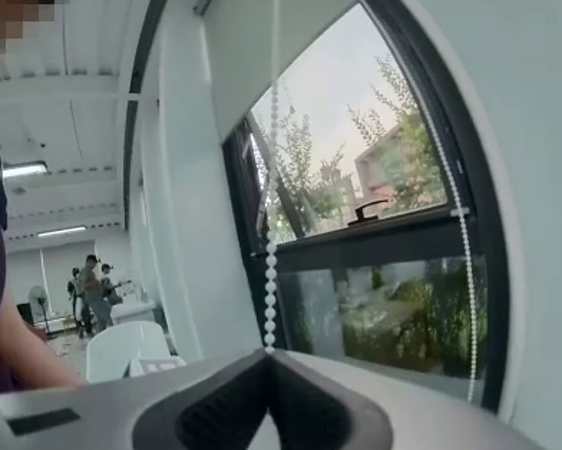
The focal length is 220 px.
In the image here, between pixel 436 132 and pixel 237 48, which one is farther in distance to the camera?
pixel 237 48

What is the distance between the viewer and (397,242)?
432 mm

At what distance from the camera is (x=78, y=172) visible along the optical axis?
256.2 cm

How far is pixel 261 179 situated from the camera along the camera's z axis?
36.97 inches

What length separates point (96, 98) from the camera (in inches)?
56.20

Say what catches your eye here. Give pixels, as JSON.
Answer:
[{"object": "blind", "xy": [255, 35]}]

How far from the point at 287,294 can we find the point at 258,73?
869mm

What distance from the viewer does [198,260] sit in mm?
723

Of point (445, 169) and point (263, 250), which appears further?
point (263, 250)

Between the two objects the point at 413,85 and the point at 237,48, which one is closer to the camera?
the point at 413,85

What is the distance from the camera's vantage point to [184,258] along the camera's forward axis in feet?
2.278

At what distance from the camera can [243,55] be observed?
70.1 cm

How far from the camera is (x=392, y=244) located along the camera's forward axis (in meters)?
0.443

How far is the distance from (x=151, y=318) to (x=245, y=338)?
1.936 meters

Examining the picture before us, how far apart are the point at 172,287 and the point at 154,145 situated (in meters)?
1.134

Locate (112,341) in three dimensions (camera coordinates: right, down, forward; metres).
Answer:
(-1.438, 0.970, 1.385)

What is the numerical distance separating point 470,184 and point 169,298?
64.56 inches

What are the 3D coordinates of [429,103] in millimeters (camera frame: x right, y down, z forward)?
(277, -232, 338)
